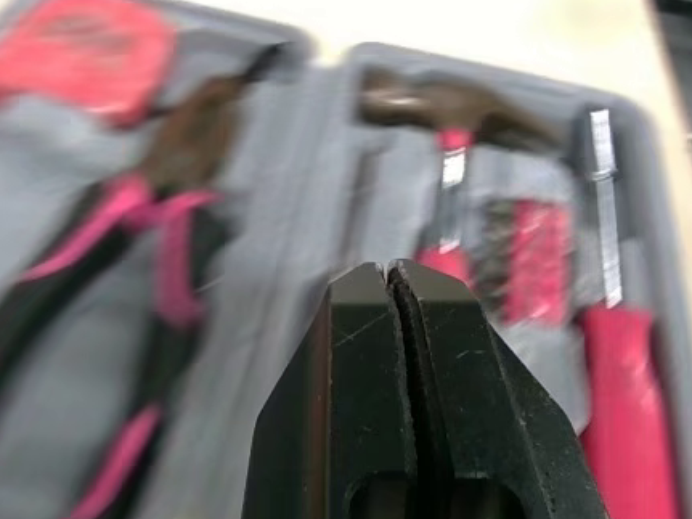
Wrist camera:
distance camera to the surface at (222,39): 24 cm
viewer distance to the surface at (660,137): 25 cm
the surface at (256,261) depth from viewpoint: 18 cm
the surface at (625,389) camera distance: 17 cm
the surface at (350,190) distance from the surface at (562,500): 15 cm
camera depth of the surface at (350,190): 20 cm
